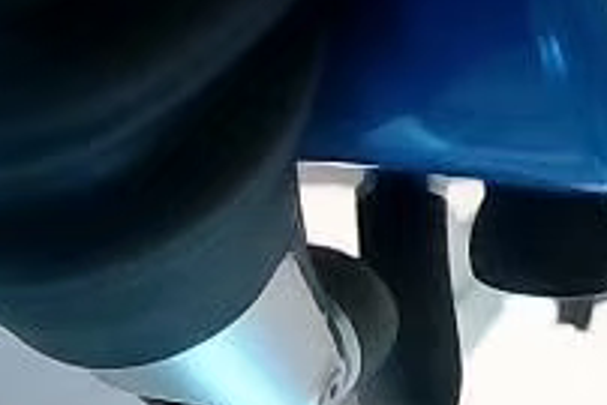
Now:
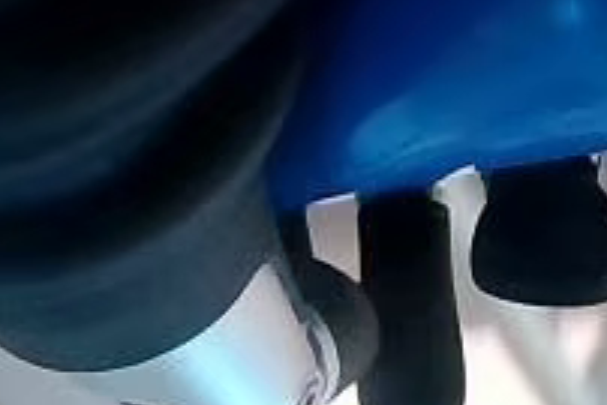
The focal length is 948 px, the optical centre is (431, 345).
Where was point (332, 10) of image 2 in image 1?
on the gripper
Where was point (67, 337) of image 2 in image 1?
on the gripper
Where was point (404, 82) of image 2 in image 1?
on the gripper
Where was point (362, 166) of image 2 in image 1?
on the gripper
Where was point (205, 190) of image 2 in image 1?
on the gripper
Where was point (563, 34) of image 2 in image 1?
on the gripper
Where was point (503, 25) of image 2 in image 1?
on the gripper
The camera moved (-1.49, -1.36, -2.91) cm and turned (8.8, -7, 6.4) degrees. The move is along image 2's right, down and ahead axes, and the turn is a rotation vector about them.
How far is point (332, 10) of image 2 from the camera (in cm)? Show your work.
Same point in image 1: it moves with the camera, so can't triangulate
Estimated depth ≈ 6.8 cm
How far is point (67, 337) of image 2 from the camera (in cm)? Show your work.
Same point in image 1: it moves with the camera, so can't triangulate
Estimated depth ≈ 6.9 cm
